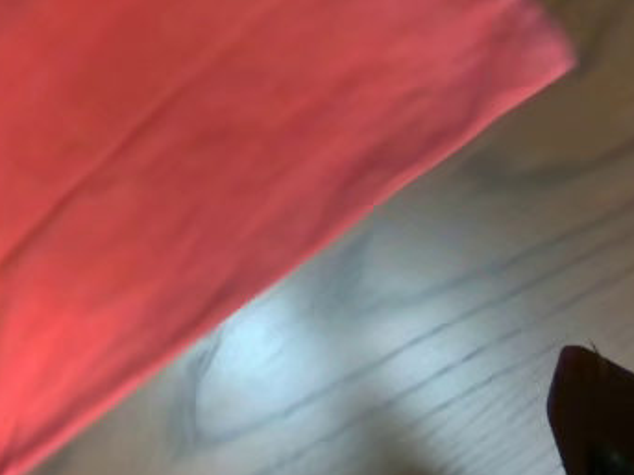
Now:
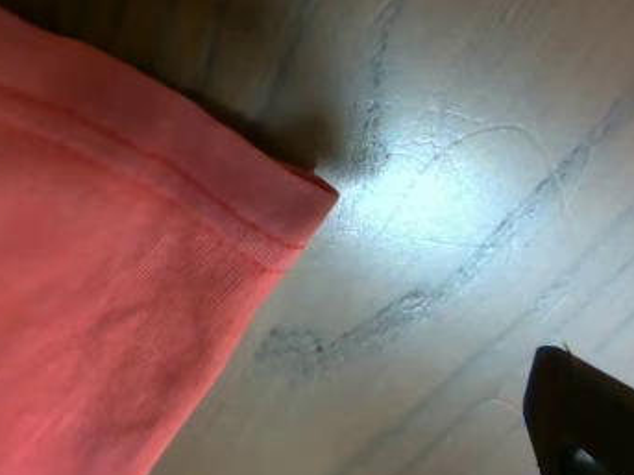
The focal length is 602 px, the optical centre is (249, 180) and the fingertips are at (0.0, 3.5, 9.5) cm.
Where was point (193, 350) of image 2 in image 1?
[459, 124]
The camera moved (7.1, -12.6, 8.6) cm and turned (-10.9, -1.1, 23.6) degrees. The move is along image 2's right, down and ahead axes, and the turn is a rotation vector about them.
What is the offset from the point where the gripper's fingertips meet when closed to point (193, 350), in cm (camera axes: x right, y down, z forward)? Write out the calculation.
Same point in image 1: (459, 124)
Lens distortion: small
With the camera's turn undone = (459, 124) rotated by (10.9, 1.1, -23.6) degrees = (416, -81)
Shift in y = -81 - 350 = -431 px
Pixels from centre = -81 - 180 = -261 px
Depth = (focal length * move down - pixels from centre * move ahead) / shift = (602 * (-12.6) - (-261) * 8.6) / (-431) = (-7585.2 - (-2244.6)) / (-431) = -5340.6 / (-431) = 12.4 cm
Right of the camera = (x - centre x) * depth / focal length = (193 - 249) * 12.4 / 602 = -1.2 cm
Down from the camera = (y - centre y) * depth / focal length = (350 - 180) * 12.4 / 602 = 3.5 cm
From the fingertips = (right, down, depth) - fingertips = (-1.2, 3.5, 12.4) - (0.0, 3.5, 9.5) = (-1.2, 0.0, 2.9) cm
Between the fingers? no
